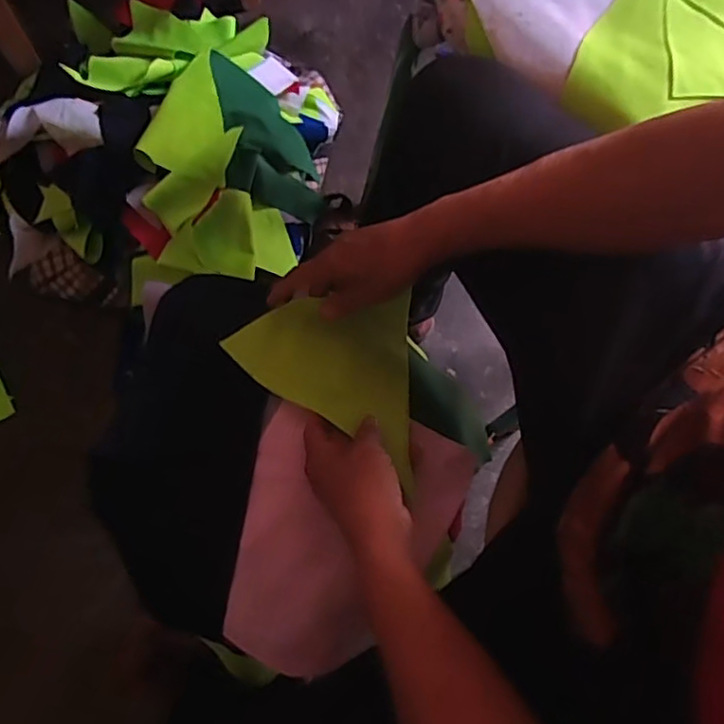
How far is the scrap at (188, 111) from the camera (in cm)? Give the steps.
Edge pixels: (209, 53), (149, 160)
Physical span ≈ 14.5 cm
Span in pixels = √((209 - 149)² + (160 - 53)²) = 123 px
Focal length ≈ 610 px
Depth = focal length × physical span / span in pixels = 610 × 14.5 / 123 = 71.9 cm
